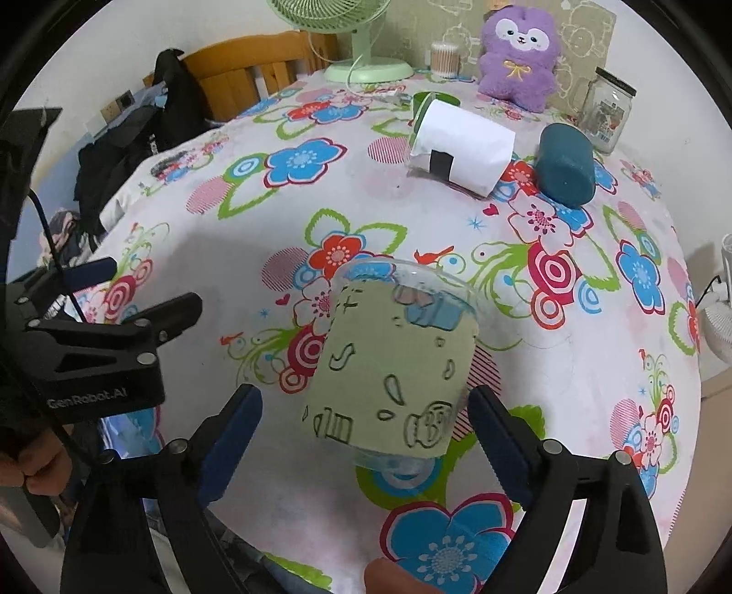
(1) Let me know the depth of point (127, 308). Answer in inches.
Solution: 7.6 in
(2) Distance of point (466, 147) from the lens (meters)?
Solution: 0.176 m
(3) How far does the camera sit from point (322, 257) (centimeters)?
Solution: 19.8 cm
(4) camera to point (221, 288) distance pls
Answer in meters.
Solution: 0.193 m
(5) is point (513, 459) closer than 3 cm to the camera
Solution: No
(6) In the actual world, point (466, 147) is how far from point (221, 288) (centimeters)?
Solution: 21.4 cm
